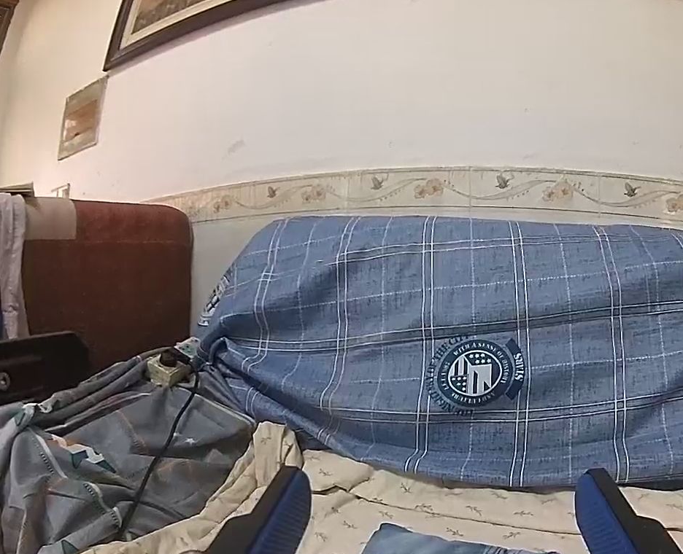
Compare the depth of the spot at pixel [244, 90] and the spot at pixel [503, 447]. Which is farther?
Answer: The spot at pixel [244, 90].
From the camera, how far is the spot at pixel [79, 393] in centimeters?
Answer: 59.3 centimeters.
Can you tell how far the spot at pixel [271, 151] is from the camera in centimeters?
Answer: 121.0 centimeters.
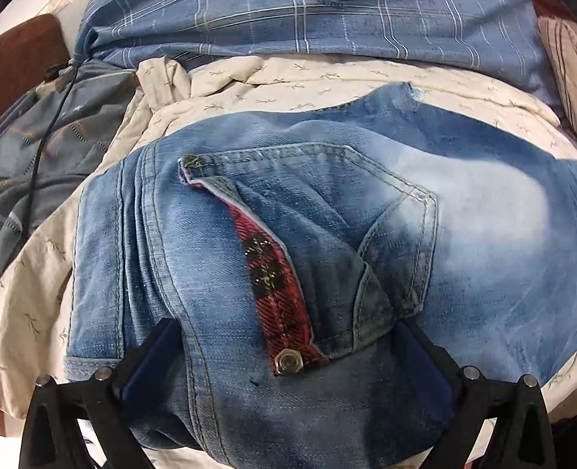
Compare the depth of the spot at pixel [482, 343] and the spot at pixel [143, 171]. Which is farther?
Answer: The spot at pixel [143, 171].
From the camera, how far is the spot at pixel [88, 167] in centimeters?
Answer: 22.2 centimeters.
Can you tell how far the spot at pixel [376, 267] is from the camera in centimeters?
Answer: 10.1 centimeters.
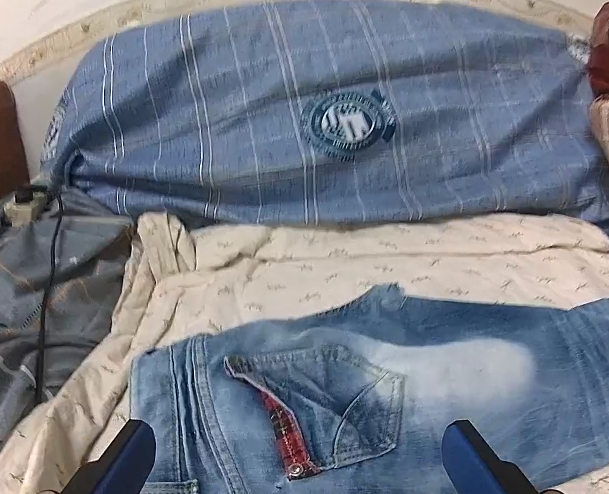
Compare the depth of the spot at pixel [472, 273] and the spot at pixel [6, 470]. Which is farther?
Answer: The spot at pixel [472, 273].
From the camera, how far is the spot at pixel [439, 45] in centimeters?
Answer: 56.4 centimeters.
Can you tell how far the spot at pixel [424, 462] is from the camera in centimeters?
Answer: 21.2 centimeters.
